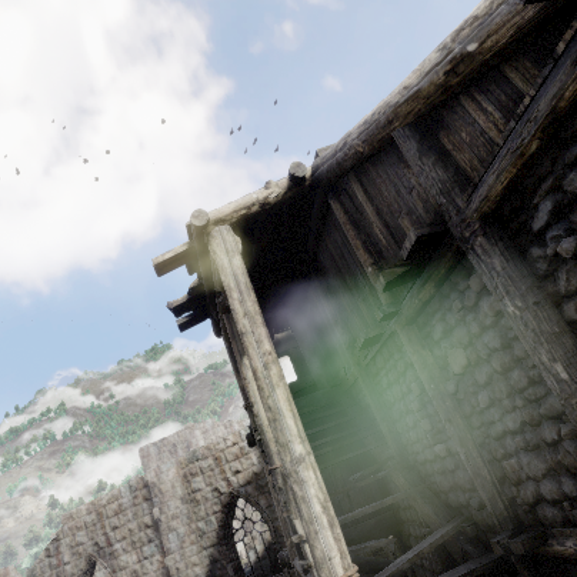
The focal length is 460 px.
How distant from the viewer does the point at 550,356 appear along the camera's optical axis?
380cm

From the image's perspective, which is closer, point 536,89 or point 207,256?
point 536,89

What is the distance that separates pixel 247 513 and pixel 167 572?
6.54 m

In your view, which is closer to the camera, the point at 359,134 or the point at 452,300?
the point at 452,300

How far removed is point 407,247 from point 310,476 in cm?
297

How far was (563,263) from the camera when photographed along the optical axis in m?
3.63

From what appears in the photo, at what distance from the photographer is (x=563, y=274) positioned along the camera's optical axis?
3.66 metres

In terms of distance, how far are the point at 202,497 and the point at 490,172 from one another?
16181mm

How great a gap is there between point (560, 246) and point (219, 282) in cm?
547

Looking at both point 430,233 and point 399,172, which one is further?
point 399,172

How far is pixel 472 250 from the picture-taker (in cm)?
439

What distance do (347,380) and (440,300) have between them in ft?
16.1

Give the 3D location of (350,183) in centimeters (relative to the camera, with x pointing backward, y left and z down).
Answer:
(-699, -92, -159)

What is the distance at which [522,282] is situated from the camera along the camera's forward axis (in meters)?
3.98

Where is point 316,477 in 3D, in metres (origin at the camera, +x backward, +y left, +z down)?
(-5.63, -0.32, 2.30)

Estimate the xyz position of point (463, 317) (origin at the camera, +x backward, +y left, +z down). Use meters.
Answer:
(-5.20, -1.91, 0.32)

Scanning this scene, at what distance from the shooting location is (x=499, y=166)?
3.83 metres

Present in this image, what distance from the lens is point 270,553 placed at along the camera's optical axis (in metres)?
20.5

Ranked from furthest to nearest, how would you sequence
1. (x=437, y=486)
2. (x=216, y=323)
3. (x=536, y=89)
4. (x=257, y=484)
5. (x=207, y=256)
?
(x=257, y=484)
(x=216, y=323)
(x=207, y=256)
(x=437, y=486)
(x=536, y=89)

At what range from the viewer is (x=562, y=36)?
3153 millimetres

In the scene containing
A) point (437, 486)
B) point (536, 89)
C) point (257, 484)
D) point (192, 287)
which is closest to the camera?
point (536, 89)

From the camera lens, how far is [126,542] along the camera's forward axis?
56.5 ft

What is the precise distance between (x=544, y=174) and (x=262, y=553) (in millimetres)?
21484
